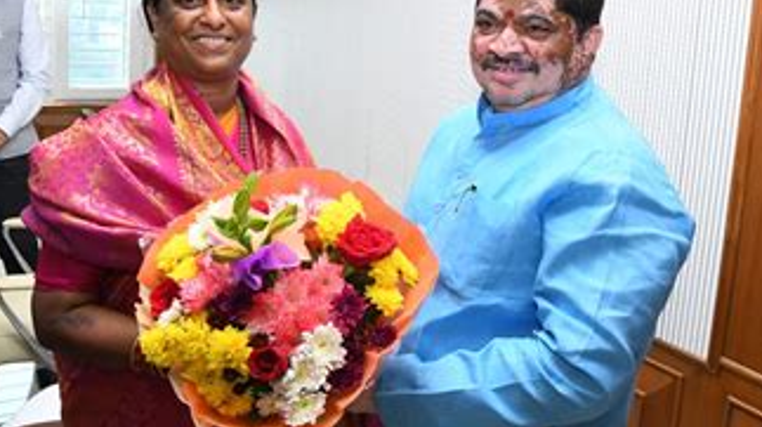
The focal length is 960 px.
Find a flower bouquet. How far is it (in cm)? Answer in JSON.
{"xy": [279, 300], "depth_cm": 122.4}
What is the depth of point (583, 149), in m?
1.40
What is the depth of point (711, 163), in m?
2.08
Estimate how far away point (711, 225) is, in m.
2.08
